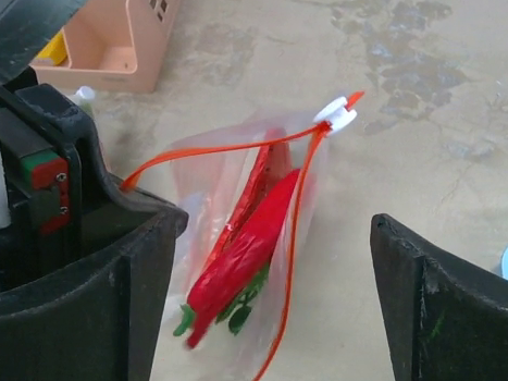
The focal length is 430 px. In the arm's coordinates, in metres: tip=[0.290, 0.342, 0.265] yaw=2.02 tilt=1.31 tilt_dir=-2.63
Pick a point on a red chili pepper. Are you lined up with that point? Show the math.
Red chili pepper: at (228, 275)
Spot straight below the gripper: (336, 307)
Offset right in the image ~ -0.072 m
Offset up in the image ~ 0.015 m
Image right, in the arm's axes = (cos(yaw), sin(yaw)) = (cos(2.02), sin(2.02)) = (-0.434, 0.901)
Image up, in the arm's axes = (-sin(yaw), cos(yaw)) = (-0.901, -0.434)
Move = offset right * image right + offset up * image up = -0.072 * (-0.434, 0.901) + 0.015 * (-0.901, -0.434) = (0.018, -0.071) m
Target = tip + move = (0.290, 0.342) + (0.018, -0.071) = (0.308, 0.271) m
Distance to move = sqrt(0.018**2 + (-0.071)**2) = 0.073 m
Lined up (within 0.02 m)? 0.073 >= 0.02, so no
